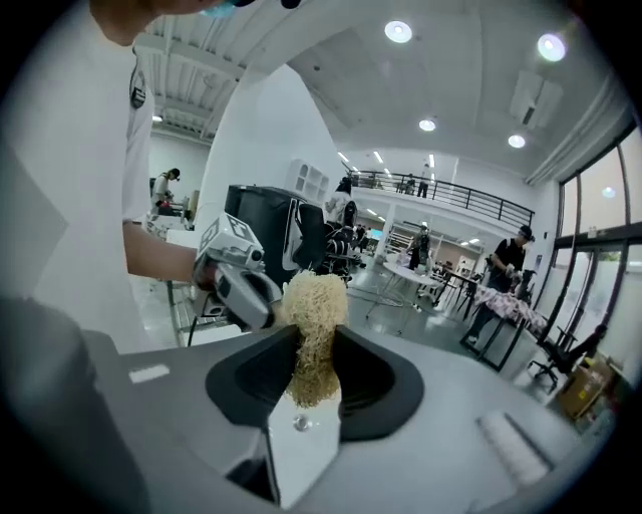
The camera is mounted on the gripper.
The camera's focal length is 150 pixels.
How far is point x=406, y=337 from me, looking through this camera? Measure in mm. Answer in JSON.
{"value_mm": 1400}
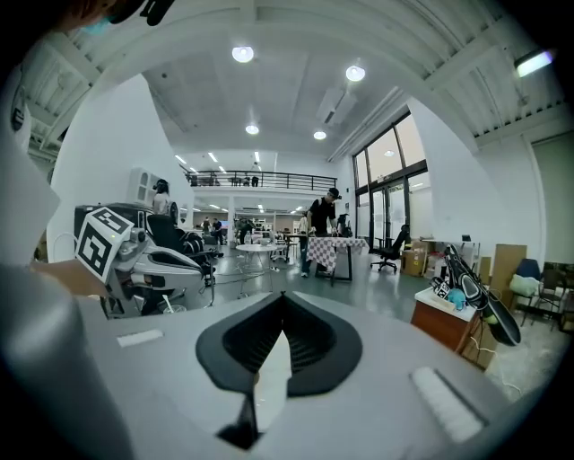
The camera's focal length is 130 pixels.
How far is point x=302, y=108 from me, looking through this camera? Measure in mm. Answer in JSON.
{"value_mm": 4503}
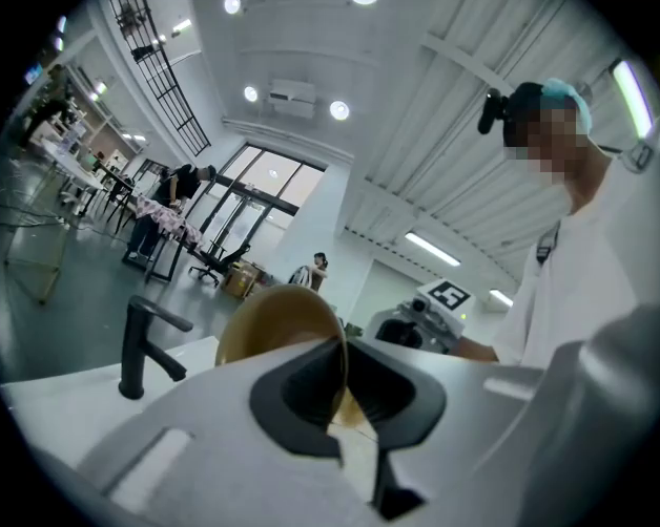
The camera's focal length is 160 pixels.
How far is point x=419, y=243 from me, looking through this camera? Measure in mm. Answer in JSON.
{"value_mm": 2566}
